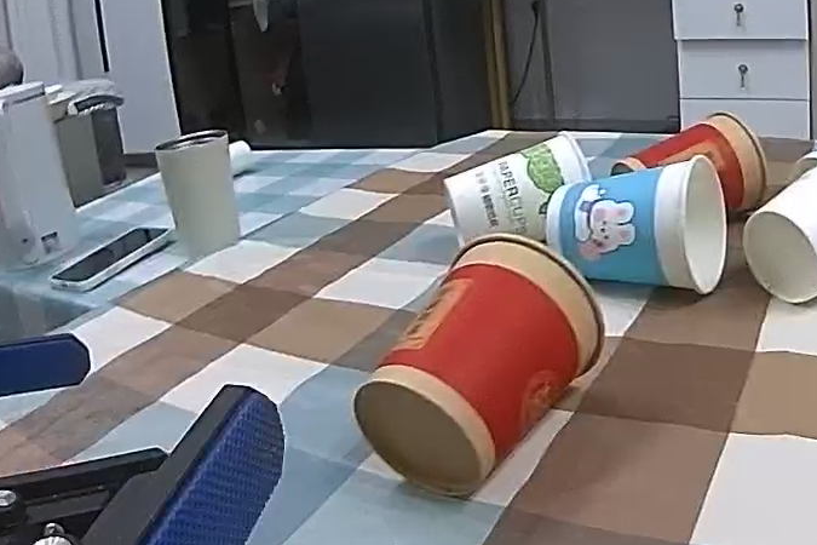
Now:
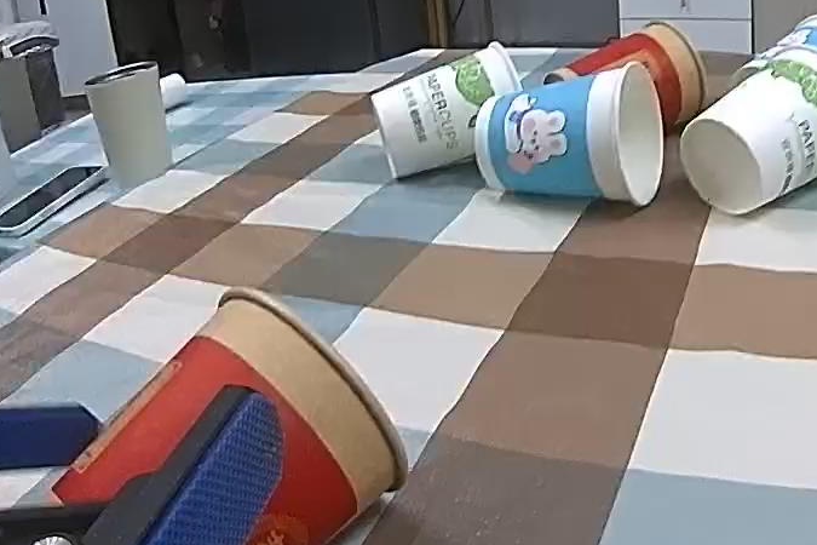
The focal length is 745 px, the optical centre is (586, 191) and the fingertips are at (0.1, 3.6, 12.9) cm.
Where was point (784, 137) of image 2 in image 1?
out of view
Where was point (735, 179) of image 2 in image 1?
[795, 269]
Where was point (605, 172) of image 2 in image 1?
[671, 261]
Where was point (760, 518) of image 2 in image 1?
out of view
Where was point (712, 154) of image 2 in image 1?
[773, 245]
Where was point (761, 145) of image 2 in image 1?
out of view
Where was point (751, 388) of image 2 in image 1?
[807, 469]
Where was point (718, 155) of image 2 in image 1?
[779, 247]
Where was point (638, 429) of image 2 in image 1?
[700, 508]
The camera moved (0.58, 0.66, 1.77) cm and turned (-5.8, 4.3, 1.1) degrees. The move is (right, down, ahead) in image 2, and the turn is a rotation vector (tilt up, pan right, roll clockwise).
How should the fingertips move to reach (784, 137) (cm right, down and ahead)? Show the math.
Match in image 1: out of view, so can't triangulate
Depth by eye ~ 37.0 cm
Right of the camera ~ 10.1 cm
Down from the camera ~ -2.7 cm
From the fingertips = (right, down, depth) - fingertips = (10.1, -2.7, 37.0) - (0.1, 3.6, 12.9) = (10.0, -6.3, 24.1) cm
Is that point where the fingertips would close? no
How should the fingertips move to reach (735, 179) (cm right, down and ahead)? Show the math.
Match in image 1: (795, 269)
Lens distortion: too large to triangulate
Depth by eye ~ 37.9 cm
Right of the camera = (x - centre x) * depth / focal length = (735 - 586) * 37.9 / 745 = 7.6 cm
Down from the camera = (y - centre y) * depth / focal length = (179 - 191) * 37.9 / 745 = -0.6 cm
From the fingertips = (right, down, depth) - fingertips = (7.6, -0.6, 37.9) - (0.1, 3.6, 12.9) = (7.5, -4.2, 25.0) cm
Is that point where the fingertips would close? no
